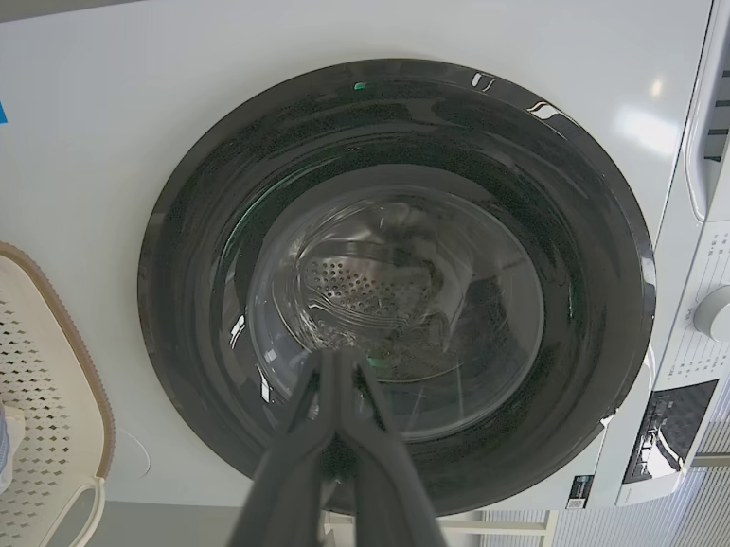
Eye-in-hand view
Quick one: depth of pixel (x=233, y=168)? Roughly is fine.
14 inches
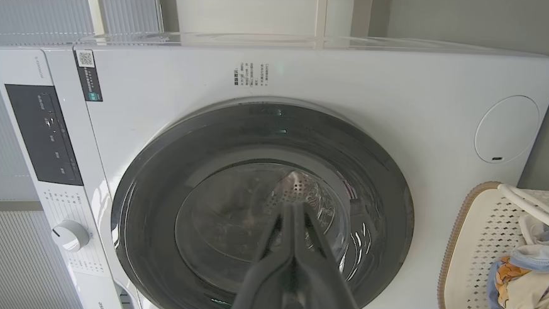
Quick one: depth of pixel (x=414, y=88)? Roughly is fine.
16 inches
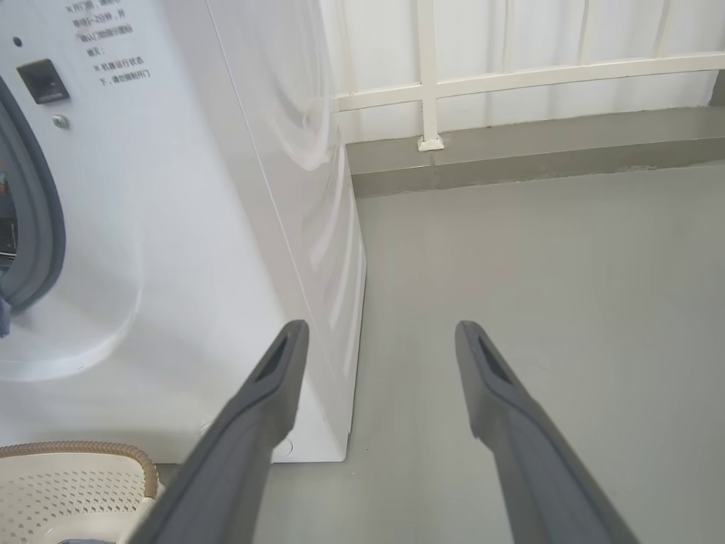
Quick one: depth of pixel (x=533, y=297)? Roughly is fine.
24 inches
